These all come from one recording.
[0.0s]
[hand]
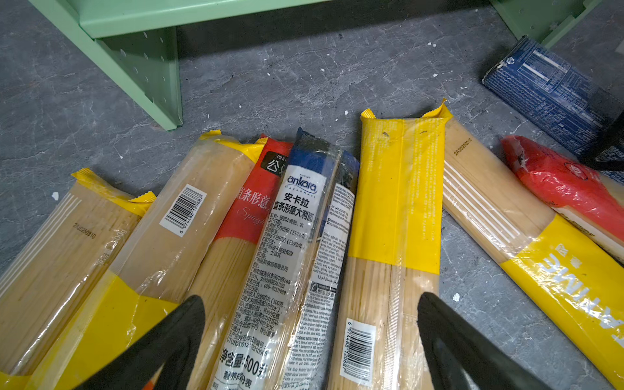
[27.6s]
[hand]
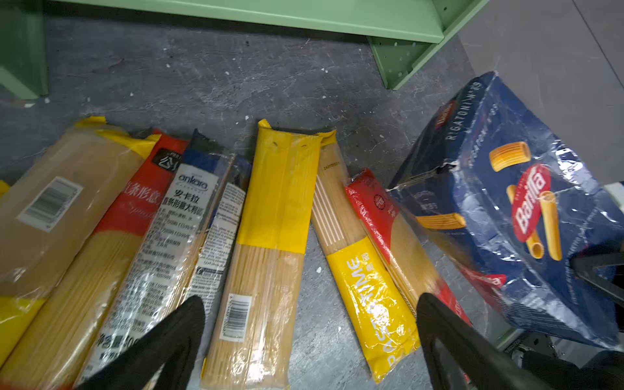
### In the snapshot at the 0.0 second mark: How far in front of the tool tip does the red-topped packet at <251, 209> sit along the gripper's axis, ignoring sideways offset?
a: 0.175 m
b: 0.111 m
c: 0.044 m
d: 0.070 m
b

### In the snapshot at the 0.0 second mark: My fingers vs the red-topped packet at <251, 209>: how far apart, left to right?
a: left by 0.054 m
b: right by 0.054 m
a

